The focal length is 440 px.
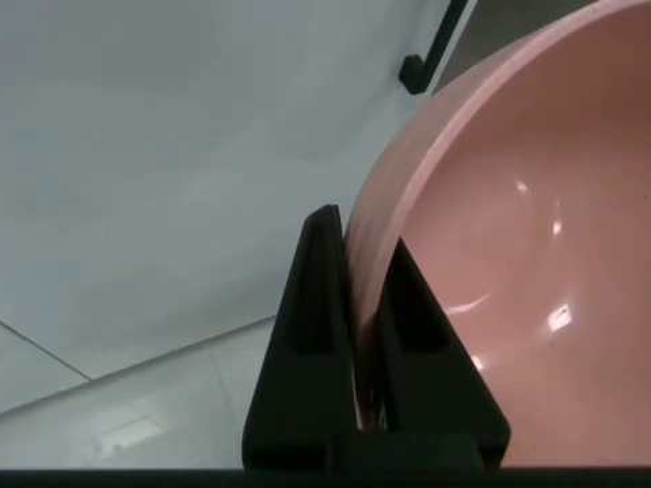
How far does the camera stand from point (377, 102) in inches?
13.23

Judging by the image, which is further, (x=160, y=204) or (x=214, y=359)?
(x=214, y=359)

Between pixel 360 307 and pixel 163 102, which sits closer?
pixel 360 307

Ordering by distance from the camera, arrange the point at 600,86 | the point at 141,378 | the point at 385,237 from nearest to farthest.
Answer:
the point at 385,237
the point at 600,86
the point at 141,378

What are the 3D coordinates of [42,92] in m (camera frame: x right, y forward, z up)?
(-0.141, 0.218, 0.076)

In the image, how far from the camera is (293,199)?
40.6 cm

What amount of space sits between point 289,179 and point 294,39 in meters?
0.14

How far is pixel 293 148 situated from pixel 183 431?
0.55m

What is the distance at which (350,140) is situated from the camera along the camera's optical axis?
365mm

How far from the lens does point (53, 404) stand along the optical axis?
2.214ft

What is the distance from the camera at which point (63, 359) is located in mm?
493

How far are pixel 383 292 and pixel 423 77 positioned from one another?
259mm

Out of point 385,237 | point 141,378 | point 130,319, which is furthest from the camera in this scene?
point 141,378

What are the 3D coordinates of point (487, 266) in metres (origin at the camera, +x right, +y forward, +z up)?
(0.060, 0.166, -0.008)

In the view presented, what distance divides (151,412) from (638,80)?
0.75 metres

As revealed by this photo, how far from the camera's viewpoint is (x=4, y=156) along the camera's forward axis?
24.0 cm

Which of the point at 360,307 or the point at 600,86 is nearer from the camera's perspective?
the point at 360,307

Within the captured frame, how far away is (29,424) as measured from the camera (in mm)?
657

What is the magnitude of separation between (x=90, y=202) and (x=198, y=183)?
0.07m

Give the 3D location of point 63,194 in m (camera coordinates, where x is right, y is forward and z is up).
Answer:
(-0.169, 0.282, 0.032)

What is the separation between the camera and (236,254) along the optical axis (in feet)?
1.48

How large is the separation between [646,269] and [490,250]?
0.181ft

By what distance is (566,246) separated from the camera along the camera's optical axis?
0.17 m
